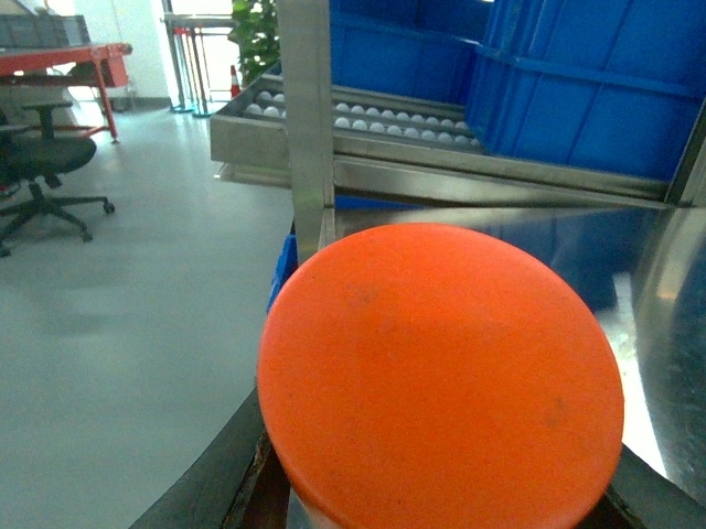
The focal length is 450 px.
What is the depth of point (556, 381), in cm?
6.3
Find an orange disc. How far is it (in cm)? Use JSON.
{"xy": [441, 369], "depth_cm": 6.2}
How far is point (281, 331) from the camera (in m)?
0.065
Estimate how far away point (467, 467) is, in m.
0.059
